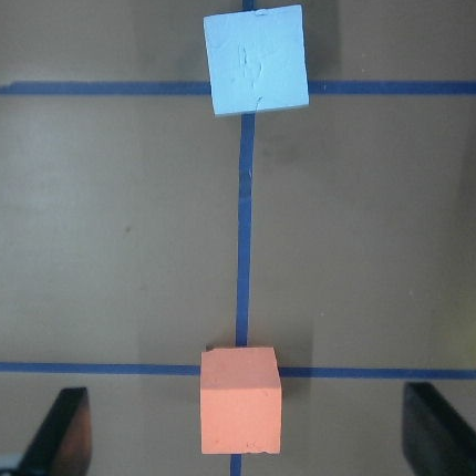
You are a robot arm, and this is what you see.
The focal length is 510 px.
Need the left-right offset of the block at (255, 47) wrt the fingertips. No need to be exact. 2 cm right
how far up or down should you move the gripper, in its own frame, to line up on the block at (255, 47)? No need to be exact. 14 cm up
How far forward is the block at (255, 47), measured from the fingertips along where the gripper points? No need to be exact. approx. 17 cm
